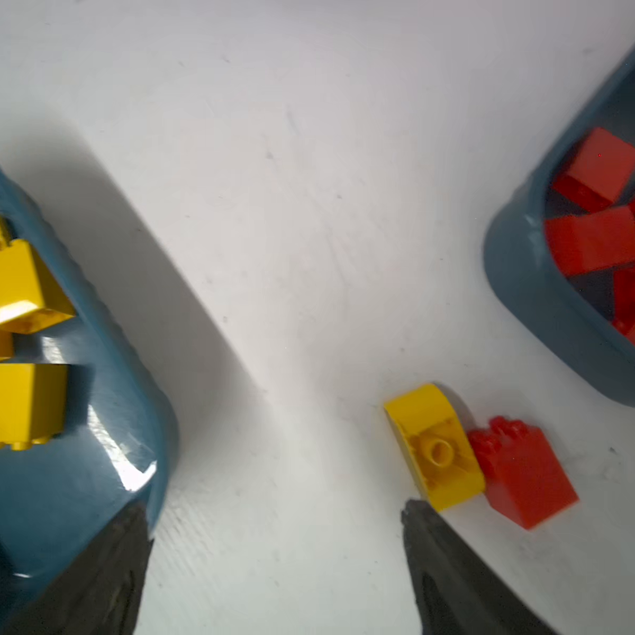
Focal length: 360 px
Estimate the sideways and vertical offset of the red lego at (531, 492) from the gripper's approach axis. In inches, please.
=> right: 5.3, down: 2.8
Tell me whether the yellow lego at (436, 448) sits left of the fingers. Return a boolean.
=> false
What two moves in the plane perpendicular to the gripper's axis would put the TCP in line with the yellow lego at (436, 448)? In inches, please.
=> right: 3.6, down: 2.4
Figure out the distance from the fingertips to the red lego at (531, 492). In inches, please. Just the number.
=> 6.4
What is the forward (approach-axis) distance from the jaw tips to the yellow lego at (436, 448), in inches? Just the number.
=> 3.2
